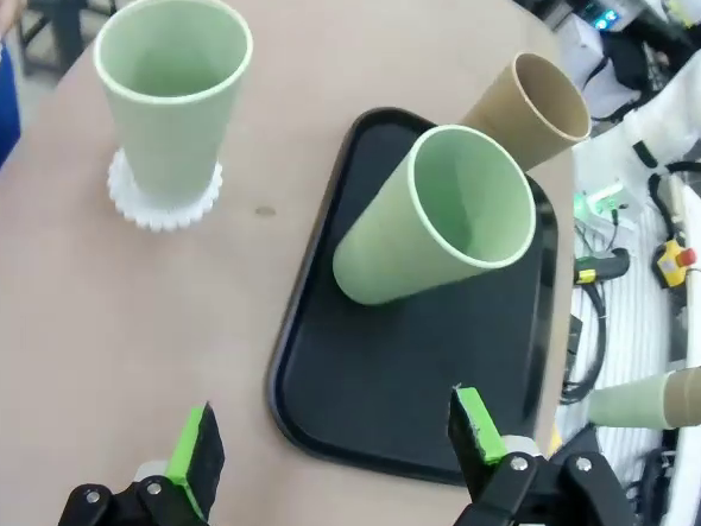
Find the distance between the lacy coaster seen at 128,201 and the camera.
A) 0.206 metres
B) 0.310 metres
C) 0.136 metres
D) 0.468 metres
B

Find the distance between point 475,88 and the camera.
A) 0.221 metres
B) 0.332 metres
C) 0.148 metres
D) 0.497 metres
D

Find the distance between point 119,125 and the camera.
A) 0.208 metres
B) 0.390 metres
A

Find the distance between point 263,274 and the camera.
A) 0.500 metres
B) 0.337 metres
B

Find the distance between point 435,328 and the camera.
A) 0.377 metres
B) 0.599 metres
A

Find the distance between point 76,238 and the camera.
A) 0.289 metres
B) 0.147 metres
A

